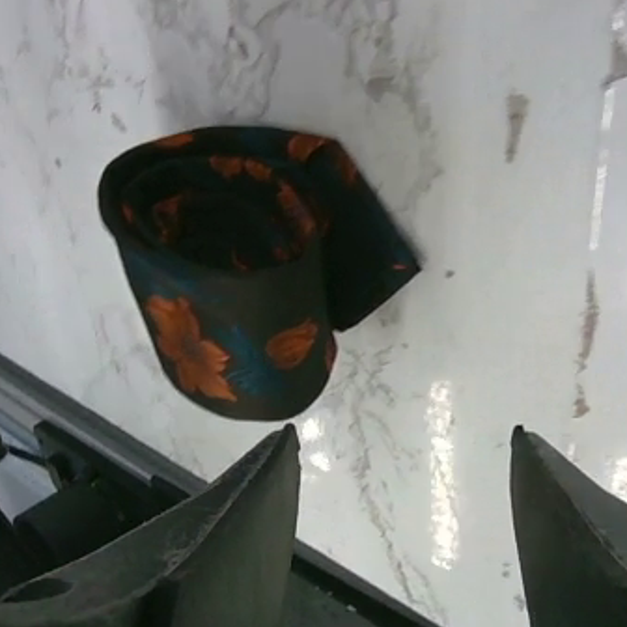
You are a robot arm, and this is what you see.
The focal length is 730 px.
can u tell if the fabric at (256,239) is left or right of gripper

left

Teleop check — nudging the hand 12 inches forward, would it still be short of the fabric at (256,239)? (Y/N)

N

